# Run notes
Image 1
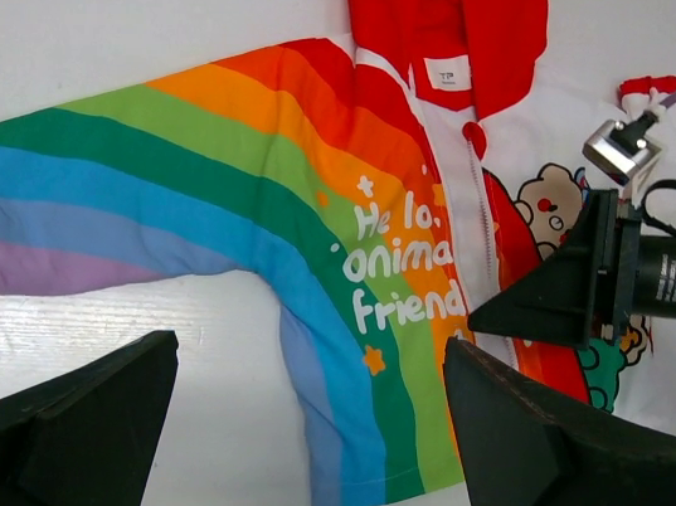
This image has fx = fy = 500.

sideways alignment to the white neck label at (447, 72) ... right by 11 cm
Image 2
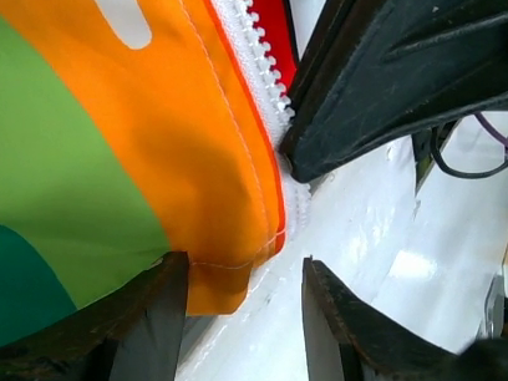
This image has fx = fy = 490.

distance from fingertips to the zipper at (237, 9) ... 7 cm
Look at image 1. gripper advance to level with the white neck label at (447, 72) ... 36 cm
